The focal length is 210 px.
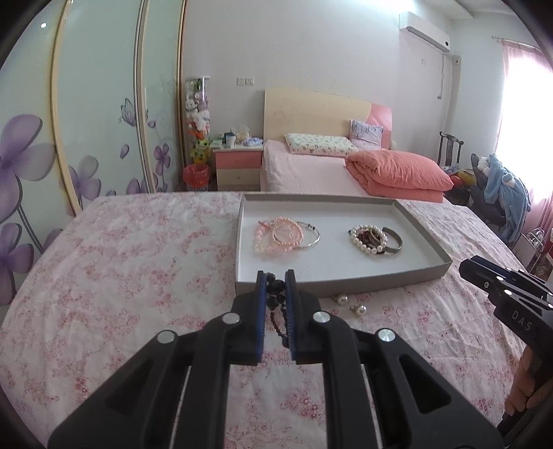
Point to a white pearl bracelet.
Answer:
(366, 242)

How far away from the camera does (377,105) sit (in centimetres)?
190.6

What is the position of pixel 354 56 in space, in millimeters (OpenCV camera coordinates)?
(848, -1810, 1624)

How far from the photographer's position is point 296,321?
0.079 m

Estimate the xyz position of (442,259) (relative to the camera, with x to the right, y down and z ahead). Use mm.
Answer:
(271, 55, 263)

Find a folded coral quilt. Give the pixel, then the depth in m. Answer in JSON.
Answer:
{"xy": [397, 173], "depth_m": 1.088}

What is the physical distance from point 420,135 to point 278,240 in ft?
9.624

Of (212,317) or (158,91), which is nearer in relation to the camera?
(212,317)

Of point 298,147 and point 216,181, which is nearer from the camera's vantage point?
point 298,147

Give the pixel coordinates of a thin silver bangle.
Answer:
(311, 238)

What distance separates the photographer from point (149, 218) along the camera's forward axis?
355mm

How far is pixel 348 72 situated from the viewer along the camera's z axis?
68.18 inches

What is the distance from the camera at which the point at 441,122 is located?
80.61 inches

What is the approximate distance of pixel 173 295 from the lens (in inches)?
8.82

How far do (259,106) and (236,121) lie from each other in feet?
0.891

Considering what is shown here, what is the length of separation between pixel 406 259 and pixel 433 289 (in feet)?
0.232

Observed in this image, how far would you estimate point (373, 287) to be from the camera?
23.5 centimetres

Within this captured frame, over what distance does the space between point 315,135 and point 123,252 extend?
2.035m

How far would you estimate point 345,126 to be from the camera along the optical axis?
2013 millimetres

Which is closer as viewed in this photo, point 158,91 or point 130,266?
point 130,266
